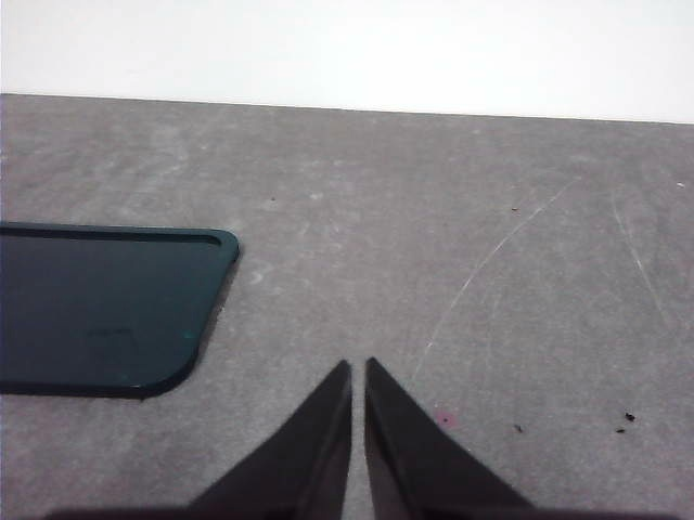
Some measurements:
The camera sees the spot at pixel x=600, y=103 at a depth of 679 mm.
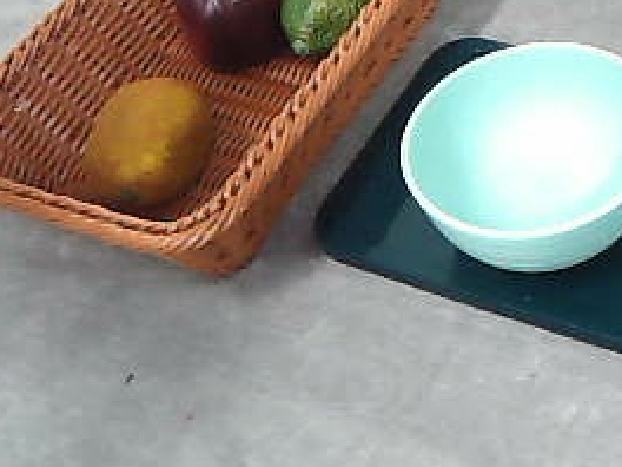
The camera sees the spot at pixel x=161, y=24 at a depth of 665 mm.
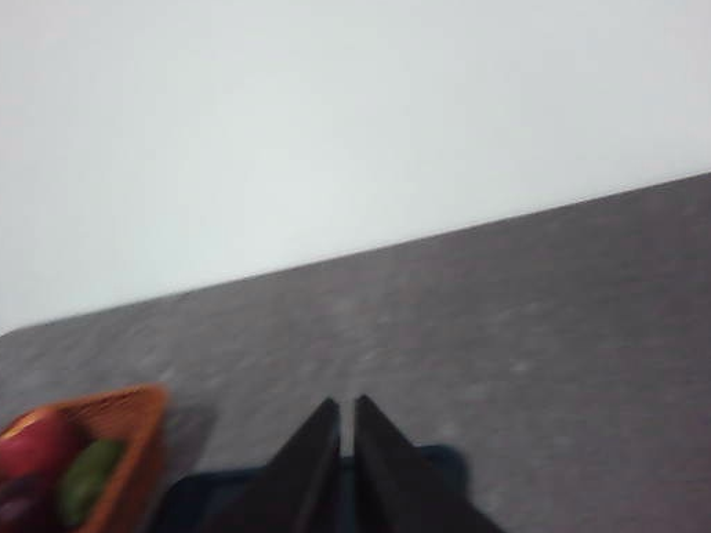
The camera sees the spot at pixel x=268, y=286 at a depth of 826 mm.
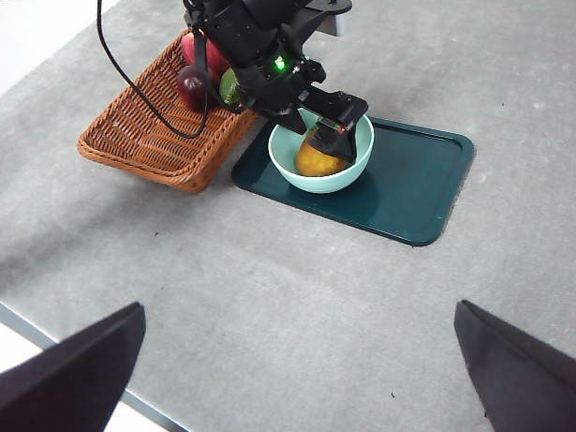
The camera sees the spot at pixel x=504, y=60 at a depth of 572 mm.
